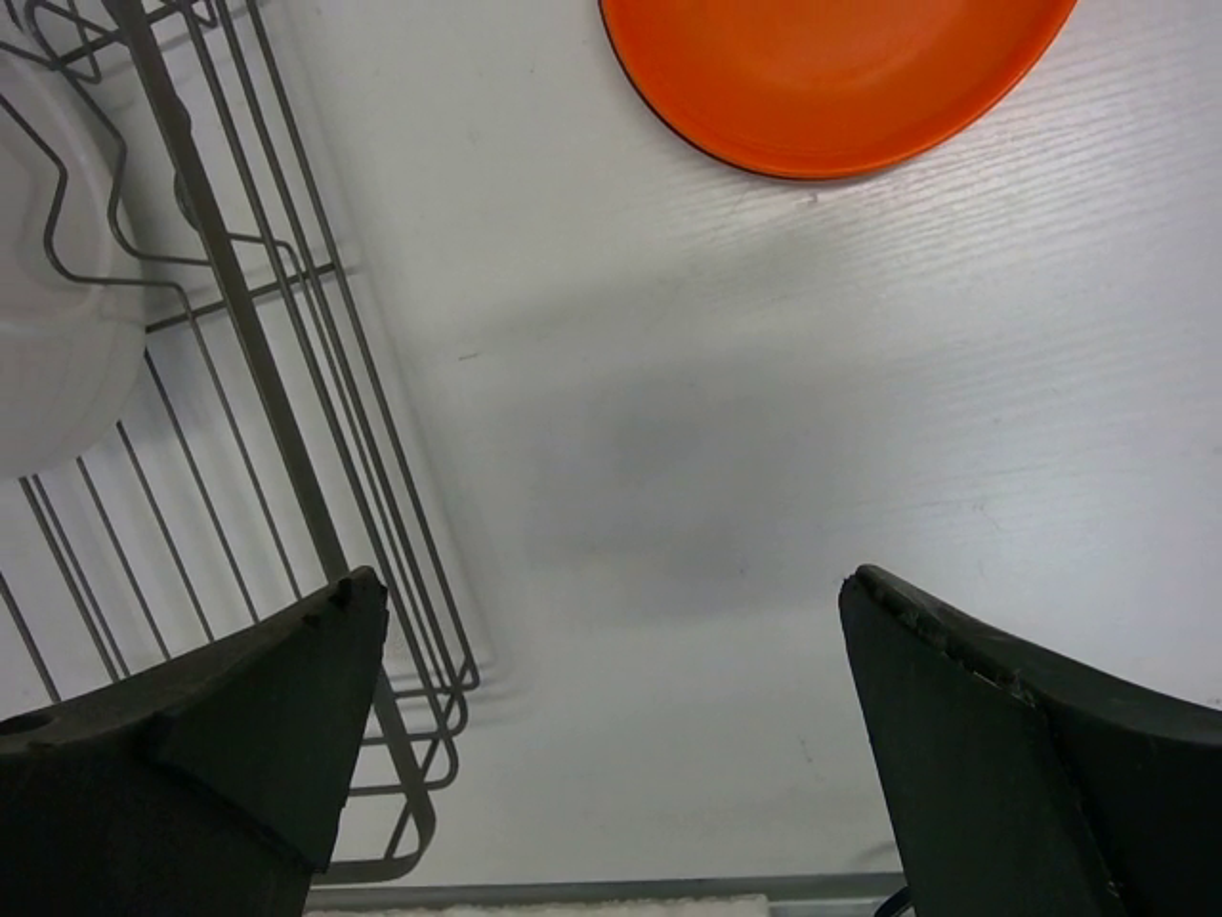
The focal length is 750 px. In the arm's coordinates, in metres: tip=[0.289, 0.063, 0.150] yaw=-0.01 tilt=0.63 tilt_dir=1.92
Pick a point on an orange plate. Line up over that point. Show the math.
Orange plate: at (783, 86)
Going straight down, the gripper lands at: (713, 423)
Offset right in the picture: about 0.024 m
Offset up in the picture: about 0.119 m
Picture right, in the arm's axes = (cos(yaw), sin(yaw)) = (cos(-0.01), sin(-0.01)) = (1.000, -0.010)
Picture up, in the arm's axes = (-sin(yaw), cos(yaw)) = (0.010, 1.000)
Move = offset right * picture right + offset up * picture up = 0.024 * (1.000, -0.010) + 0.119 * (0.010, 1.000) = (0.025, 0.119) m
New position = tip + move = (0.289, 0.063) + (0.025, 0.119) = (0.314, 0.182) m
Length of the move = sqrt(0.025^2 + 0.119^2) = 0.122 m
Already lined up (within 0.02 m)? 0.122 >= 0.02, so no
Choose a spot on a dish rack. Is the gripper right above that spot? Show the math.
Dish rack: at (252, 476)
Going straight down, the gripper lands at: (713, 423)
Offset right in the picture: about -0.215 m
Offset up in the picture: about -0.032 m
Picture right, in the arm's axes = (cos(yaw), sin(yaw)) = (cos(-0.01), sin(-0.01)) = (1.000, -0.010)
Picture up, in the arm's axes = (-sin(yaw), cos(yaw)) = (0.010, 1.000)
Move = offset right * picture right + offset up * picture up = -0.215 * (1.000, -0.010) + (-0.032) * (0.010, 1.000) = (-0.215, -0.030) m
New position = tip + move = (0.289, 0.063) + (-0.215, -0.030) = (0.074, 0.033) m
Length of the move = sqrt((-0.215)^2 + (-0.030)^2) = 0.217 m
Lined up (within 0.02 m)? 0.217 >= 0.02, so no
